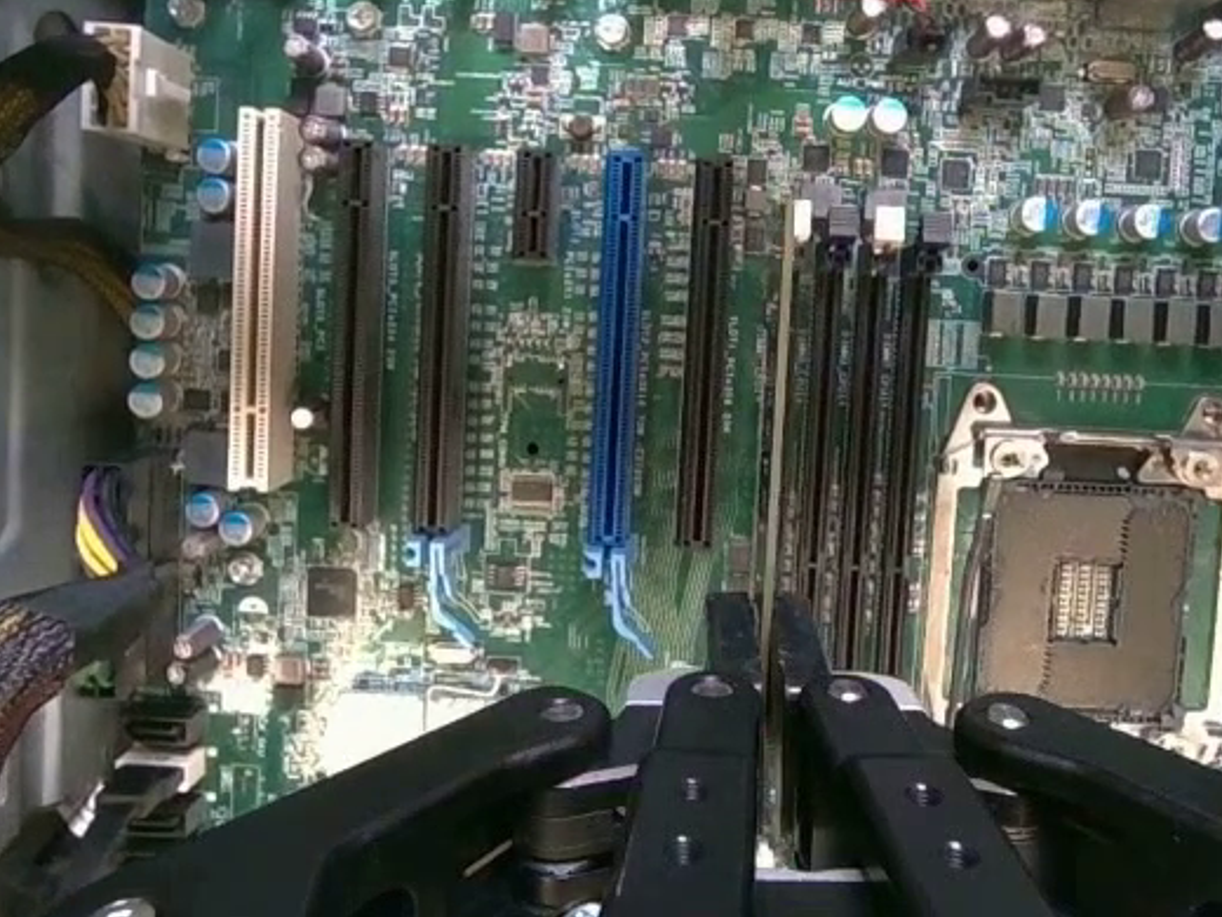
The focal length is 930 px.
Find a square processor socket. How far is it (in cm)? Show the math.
Position in the image: (1086, 577)
Edge pixels: (984, 584), (1180, 608)
Size in pixels = √((1180 − 984)² + (608 − 584)²) = 197 px
Real size ≈ 4.9 cm
Depth = focal length × real size / size in pixels = 930 × 4.9 / 197 = 23.1 cm
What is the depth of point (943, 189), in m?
0.217
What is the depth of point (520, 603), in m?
0.222
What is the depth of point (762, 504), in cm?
22.0
